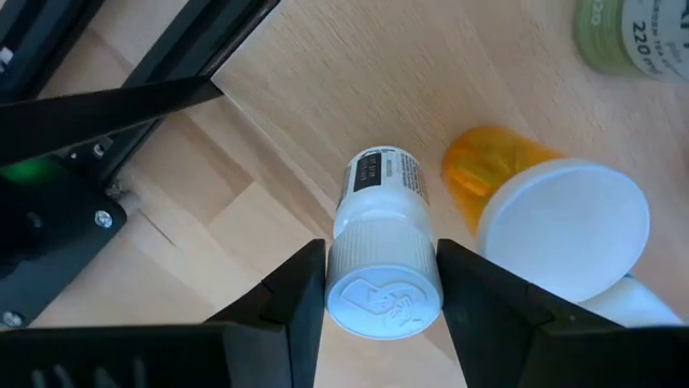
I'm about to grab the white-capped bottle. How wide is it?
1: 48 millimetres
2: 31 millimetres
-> 2: 31 millimetres
